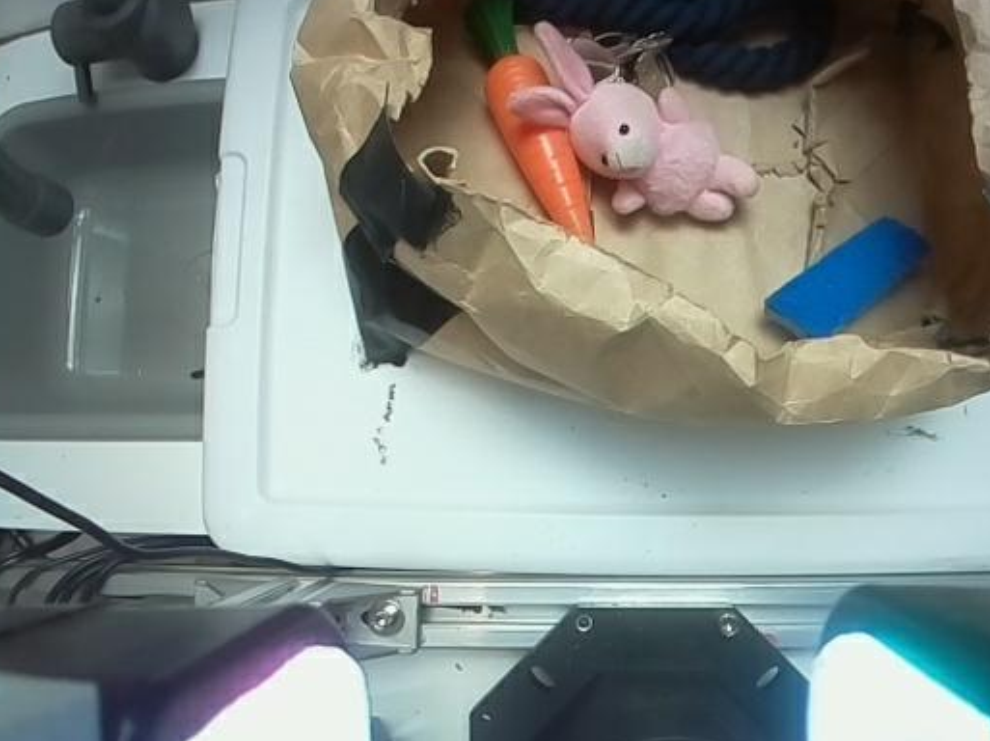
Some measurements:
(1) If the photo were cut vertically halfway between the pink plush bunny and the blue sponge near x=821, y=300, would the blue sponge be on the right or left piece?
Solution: right
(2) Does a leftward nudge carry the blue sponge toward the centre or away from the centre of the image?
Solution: toward the centre
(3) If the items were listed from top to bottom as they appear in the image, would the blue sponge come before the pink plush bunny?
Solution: no
